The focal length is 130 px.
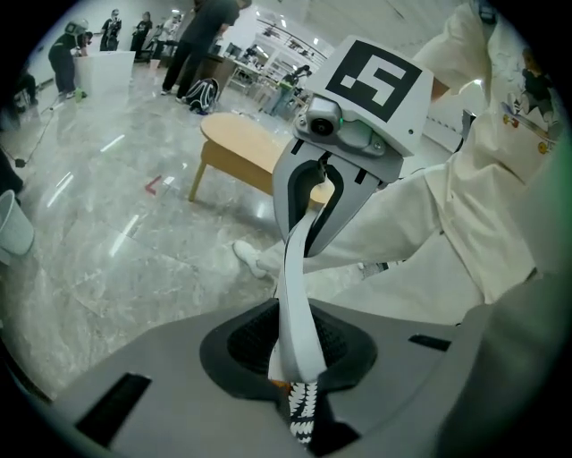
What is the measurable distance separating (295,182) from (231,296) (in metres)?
0.727

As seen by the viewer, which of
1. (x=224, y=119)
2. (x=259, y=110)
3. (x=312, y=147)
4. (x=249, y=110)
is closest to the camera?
(x=312, y=147)

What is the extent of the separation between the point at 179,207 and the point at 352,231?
3.017 feet

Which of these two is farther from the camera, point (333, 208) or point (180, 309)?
point (180, 309)

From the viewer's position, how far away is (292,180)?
0.391ft

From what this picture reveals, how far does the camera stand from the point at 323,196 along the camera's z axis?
2.543 ft

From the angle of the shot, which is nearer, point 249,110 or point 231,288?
point 231,288

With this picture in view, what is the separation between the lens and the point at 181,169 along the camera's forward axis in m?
0.820

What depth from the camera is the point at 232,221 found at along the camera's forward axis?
0.888m

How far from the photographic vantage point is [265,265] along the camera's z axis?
737 millimetres

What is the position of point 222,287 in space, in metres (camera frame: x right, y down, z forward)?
(-0.326, 0.303, 0.653)

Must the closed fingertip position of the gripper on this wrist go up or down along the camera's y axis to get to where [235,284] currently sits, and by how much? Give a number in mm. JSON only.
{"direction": "down", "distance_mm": 245}

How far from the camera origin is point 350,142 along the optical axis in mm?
87

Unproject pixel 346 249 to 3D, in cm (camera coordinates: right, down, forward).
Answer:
(19.7, 5.9, 40.8)

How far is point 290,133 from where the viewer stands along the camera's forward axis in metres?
2.746

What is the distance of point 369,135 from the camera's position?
0.081m

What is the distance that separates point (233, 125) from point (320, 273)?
51.19 inches

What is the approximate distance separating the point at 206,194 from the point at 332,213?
0.982 metres

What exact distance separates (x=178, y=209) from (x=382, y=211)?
98.2 cm

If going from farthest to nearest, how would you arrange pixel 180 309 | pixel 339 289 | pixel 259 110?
pixel 259 110, pixel 339 289, pixel 180 309

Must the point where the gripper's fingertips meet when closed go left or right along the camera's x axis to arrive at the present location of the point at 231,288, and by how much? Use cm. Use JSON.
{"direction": "left", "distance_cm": 29.8}

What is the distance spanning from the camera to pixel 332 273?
52.17 inches

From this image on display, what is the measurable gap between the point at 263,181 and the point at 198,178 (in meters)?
0.383

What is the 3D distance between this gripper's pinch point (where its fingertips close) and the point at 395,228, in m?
0.340

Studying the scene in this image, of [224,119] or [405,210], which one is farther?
[224,119]

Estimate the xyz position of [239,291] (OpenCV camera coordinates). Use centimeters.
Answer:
(-24.7, 33.7, 69.6)

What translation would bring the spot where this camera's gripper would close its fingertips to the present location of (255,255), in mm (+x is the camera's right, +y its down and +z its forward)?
(-185, 97, 692)
